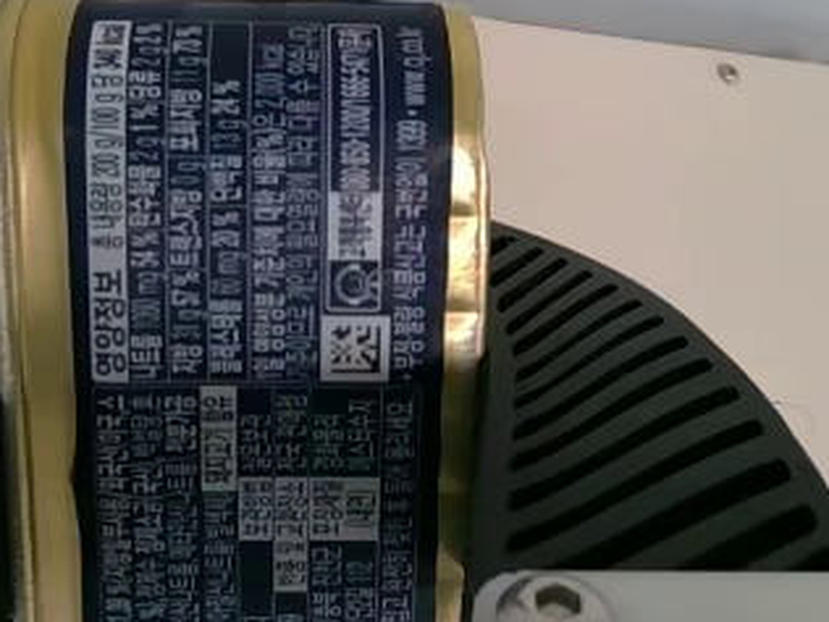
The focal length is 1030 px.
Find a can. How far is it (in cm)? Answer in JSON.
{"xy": [263, 408], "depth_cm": 10.1}
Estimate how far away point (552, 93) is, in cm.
59.9
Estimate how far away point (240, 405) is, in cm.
10.1
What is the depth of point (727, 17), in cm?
69.4
